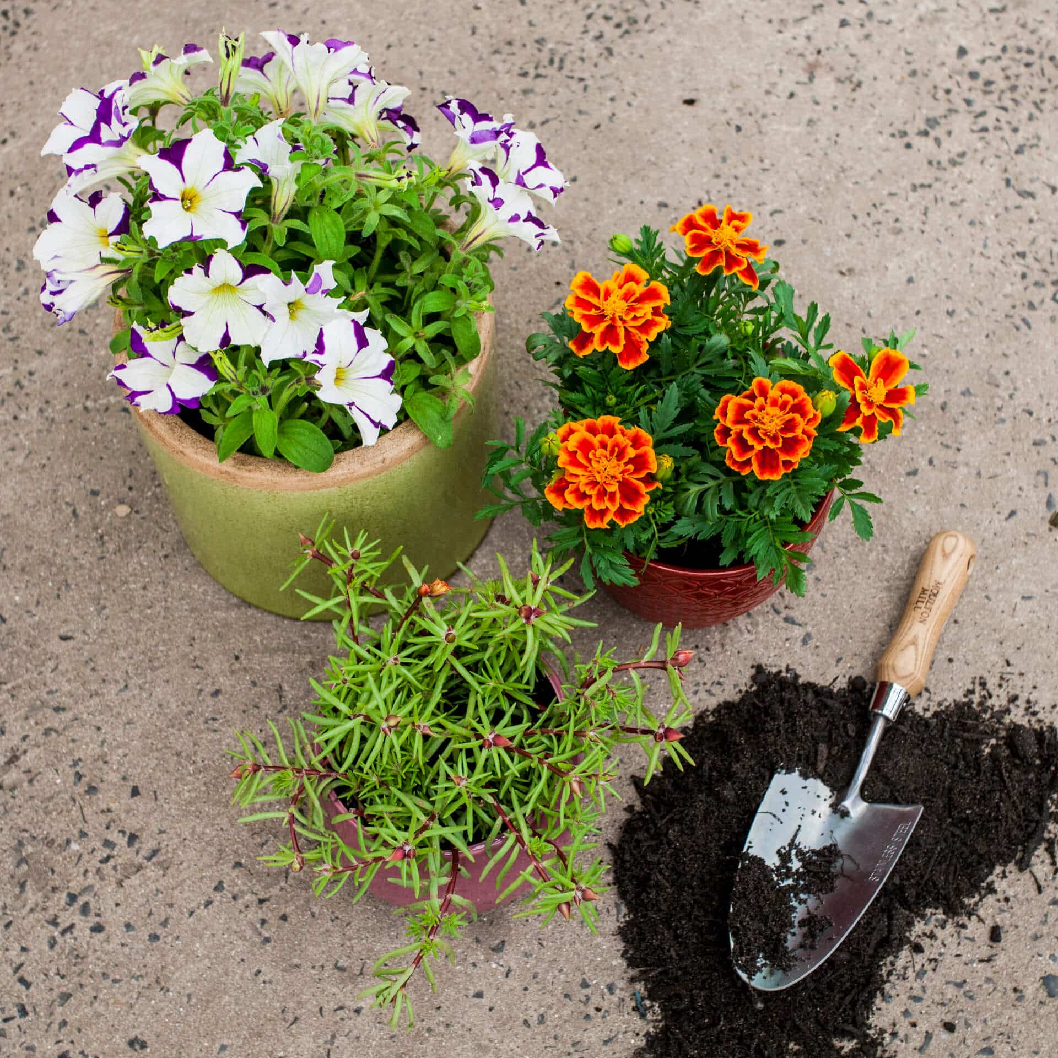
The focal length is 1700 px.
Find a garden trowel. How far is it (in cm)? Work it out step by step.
Position in the image: (849, 814)
Opposite edges: (773, 988), (954, 534)
Apparent span = sqrt((954 - 773)**2 + (988 - 534)**2) = 489 px
True span ~ 30.1 cm
Depth = focal length * true span / apparent span = 1700 * 30.1 / 489 = 104.6 cm
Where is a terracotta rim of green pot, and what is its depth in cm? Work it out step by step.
Position in the image: (292, 474)
Opposite edges: (162, 446), (467, 410)
Apparent span = sqrt((467 - 162)**2 + (446 - 410)**2) = 307 px
True span ~ 17.3 cm
Depth = focal length * true span / apparent span = 1700 * 17.3 / 307 = 95.8 cm
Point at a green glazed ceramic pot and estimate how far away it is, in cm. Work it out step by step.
Position in the image: (350, 493)
Opposite edges: (179, 522), (480, 471)
Apparent span = sqrt((480 - 179)**2 + (522 - 471)**2) = 305 px
True span ~ 18.0 cm
Depth = focal length * true span / apparent span = 1700 * 18.0 / 305 = 100.3 cm
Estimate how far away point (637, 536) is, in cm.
97.6
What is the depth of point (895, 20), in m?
1.379
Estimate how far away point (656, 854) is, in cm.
105.1
